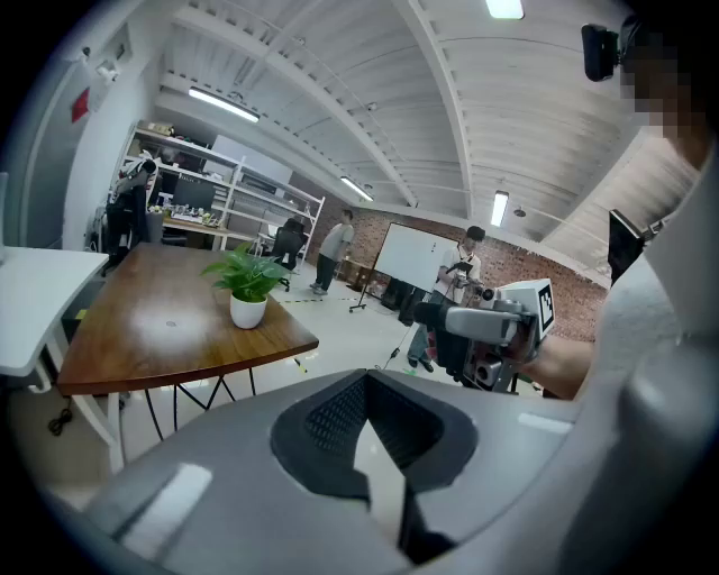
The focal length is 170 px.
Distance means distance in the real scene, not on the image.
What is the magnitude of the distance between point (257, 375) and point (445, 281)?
1.780 meters

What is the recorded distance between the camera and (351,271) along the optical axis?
4878mm

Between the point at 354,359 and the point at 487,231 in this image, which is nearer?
the point at 354,359

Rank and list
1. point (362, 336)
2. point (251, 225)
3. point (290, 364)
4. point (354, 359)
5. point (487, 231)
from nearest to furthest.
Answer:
point (290, 364), point (354, 359), point (362, 336), point (487, 231), point (251, 225)

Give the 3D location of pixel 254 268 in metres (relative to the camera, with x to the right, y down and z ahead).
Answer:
(-0.274, -0.043, 0.378)

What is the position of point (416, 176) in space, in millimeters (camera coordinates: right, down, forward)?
(1050, -2240, 3038)

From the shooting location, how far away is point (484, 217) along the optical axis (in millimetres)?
3116

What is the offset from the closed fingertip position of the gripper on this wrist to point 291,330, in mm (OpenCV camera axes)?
(-230, 82, 372)

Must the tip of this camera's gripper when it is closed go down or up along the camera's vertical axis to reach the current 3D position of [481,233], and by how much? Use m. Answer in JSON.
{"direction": "up", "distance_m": 0.566}

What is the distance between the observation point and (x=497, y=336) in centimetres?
14.5

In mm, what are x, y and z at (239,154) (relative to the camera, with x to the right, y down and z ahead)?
(-2941, -3117, 2851)

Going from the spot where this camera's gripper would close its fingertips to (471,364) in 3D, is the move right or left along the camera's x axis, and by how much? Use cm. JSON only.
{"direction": "right", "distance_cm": 12.9}

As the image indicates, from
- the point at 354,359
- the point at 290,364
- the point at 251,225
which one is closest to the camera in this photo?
the point at 290,364

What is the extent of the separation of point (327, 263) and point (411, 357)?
2.064m

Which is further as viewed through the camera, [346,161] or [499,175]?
[346,161]

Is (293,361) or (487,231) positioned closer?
(293,361)

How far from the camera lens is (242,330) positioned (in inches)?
15.25

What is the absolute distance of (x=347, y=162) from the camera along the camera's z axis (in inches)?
133.12

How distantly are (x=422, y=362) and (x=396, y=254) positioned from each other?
1.727 metres

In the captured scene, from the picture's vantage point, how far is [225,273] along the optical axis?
34.6 cm

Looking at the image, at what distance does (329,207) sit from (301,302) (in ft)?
13.668

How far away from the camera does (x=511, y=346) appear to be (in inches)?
6.11

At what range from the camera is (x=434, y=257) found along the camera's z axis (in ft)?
8.093

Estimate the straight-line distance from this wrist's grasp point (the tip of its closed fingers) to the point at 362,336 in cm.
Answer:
224.6

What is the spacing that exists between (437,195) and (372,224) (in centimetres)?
201.7

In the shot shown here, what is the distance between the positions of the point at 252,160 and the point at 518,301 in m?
5.215

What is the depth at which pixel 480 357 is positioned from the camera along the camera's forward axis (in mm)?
176
